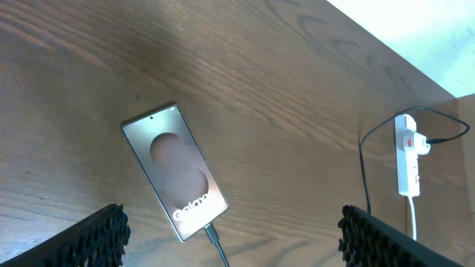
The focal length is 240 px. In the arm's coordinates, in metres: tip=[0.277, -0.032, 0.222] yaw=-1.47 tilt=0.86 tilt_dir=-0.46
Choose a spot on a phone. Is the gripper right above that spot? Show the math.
Phone: at (174, 172)
Where the gripper would land: (137, 200)
Error right in the image: about 0.041 m
Error up in the image: about 0.034 m
Image right, in the arm's axes = (cos(yaw), sin(yaw)) = (cos(-1.47), sin(-1.47)) = (0.101, -0.995)
Image up, in the arm's axes = (-sin(yaw), cos(yaw)) = (0.995, 0.101)
Move = error right * image right + error up * image up = 0.041 * (0.101, -0.995) + 0.034 * (0.995, 0.101) = (0.038, -0.037) m
New position = tip + move = (0.277, -0.032) + (0.038, -0.037) = (0.315, -0.069) m
Length of the move = sqrt(0.038^2 + (-0.037)^2) = 0.053 m
Lined up (within 0.02 m)? 0.053 >= 0.02, so no
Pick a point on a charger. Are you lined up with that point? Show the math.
Charger: at (216, 243)
Where the gripper would land: (137, 200)
Error right in the image: about 0.106 m
Error up in the image: about -0.058 m
Image right, in the arm's axes = (cos(yaw), sin(yaw)) = (cos(-1.47), sin(-1.47)) = (0.101, -0.995)
Image up, in the arm's axes = (-sin(yaw), cos(yaw)) = (0.995, 0.101)
Move = error right * image right + error up * image up = 0.106 * (0.101, -0.995) + (-0.058) * (0.995, 0.101) = (-0.047, -0.111) m
New position = tip + move = (0.277, -0.032) + (-0.047, -0.111) = (0.230, -0.143) m
Length of the move = sqrt((-0.047)^2 + (-0.111)^2) = 0.121 m
Lined up (within 0.02 m)? 0.121 >= 0.02, so no
